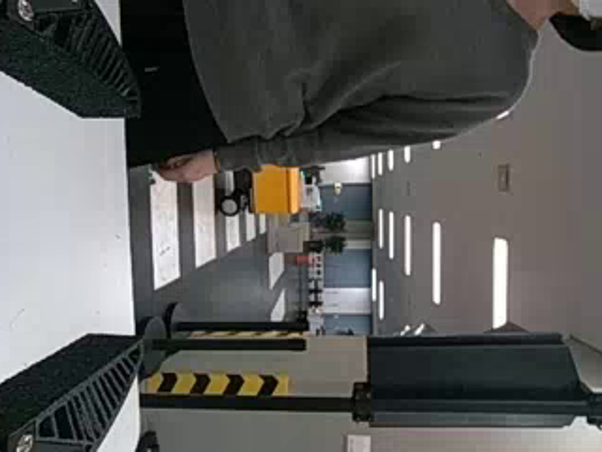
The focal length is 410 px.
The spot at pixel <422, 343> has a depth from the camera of 1.51 m.
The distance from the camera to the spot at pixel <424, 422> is 1.50 m.
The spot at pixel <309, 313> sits 10.78 m from the camera.
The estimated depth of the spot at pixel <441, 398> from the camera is 1.43 m.
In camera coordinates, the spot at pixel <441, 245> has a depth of 6.06 m.
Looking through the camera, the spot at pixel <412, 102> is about 0.72 m away.
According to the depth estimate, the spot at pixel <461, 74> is 0.66 m from the camera.
